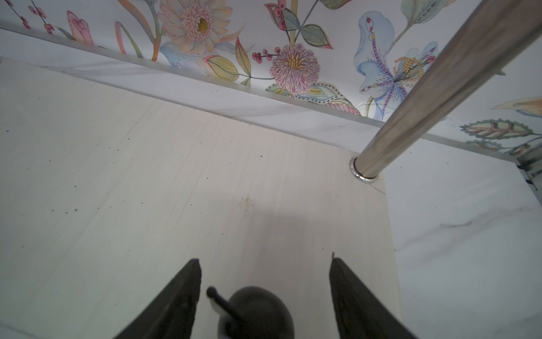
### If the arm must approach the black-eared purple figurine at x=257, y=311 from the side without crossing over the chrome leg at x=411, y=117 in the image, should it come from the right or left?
left

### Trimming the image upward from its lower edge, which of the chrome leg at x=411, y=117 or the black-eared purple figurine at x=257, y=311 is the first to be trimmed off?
the black-eared purple figurine

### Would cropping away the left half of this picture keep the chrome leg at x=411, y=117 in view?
yes

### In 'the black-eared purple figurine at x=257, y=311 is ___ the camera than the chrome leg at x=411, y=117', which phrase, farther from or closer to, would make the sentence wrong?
farther from

